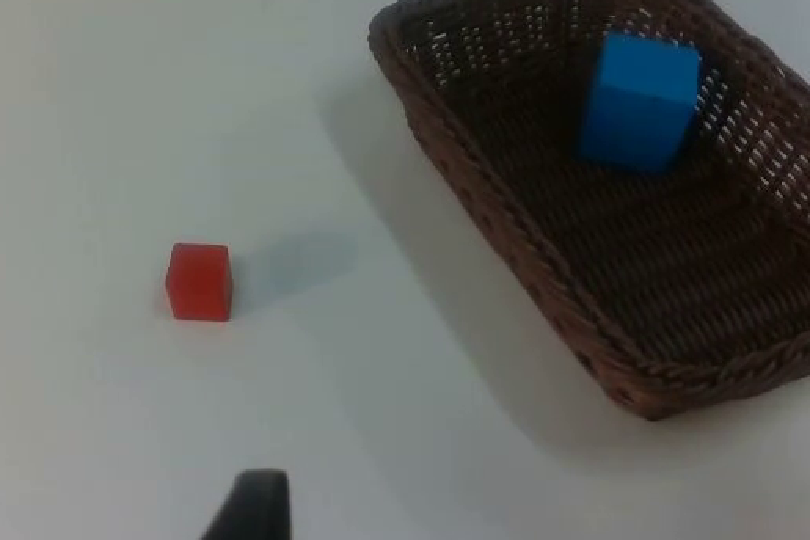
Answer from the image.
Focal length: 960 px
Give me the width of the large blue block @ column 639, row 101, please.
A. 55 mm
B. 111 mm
A
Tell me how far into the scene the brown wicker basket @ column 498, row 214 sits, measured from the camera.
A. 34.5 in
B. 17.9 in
B
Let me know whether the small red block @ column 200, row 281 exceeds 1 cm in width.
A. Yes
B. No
A
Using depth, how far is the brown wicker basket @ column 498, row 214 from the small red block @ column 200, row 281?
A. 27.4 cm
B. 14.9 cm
B
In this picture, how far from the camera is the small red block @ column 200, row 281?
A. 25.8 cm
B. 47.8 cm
B
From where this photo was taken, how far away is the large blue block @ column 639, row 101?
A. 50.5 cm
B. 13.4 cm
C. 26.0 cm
A
